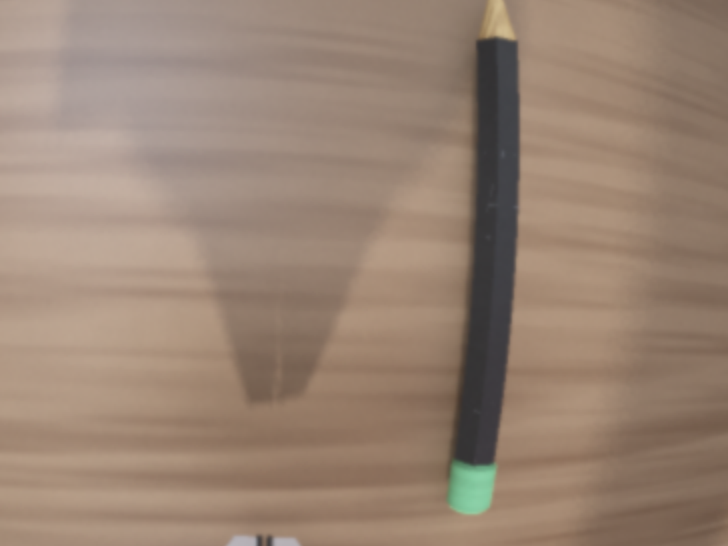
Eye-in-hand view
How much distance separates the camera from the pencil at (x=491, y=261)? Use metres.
Approximately 0.110 metres.
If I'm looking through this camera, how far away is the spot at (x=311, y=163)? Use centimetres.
Approximately 10.8 centimetres.
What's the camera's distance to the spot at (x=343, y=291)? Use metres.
Approximately 0.111 metres.
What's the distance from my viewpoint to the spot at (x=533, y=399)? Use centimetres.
Approximately 12.5 centimetres.
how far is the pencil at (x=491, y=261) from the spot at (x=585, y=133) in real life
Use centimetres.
Approximately 4.2 centimetres.
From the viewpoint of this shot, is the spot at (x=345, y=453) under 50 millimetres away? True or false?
False.
